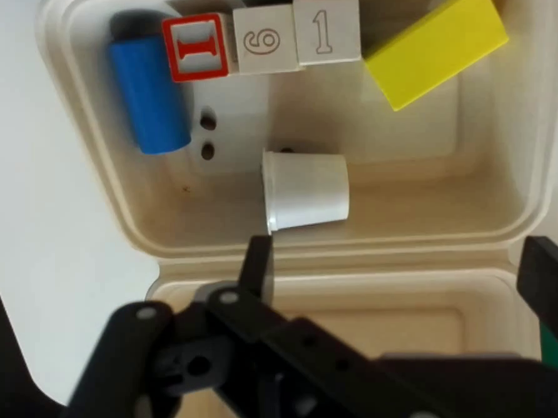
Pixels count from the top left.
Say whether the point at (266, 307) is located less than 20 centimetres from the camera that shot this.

Yep

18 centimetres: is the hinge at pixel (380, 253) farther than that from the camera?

Yep

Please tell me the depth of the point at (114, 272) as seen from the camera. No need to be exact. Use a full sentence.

From the viewpoint of this photo, the point at (114, 272) is 35 centimetres away.

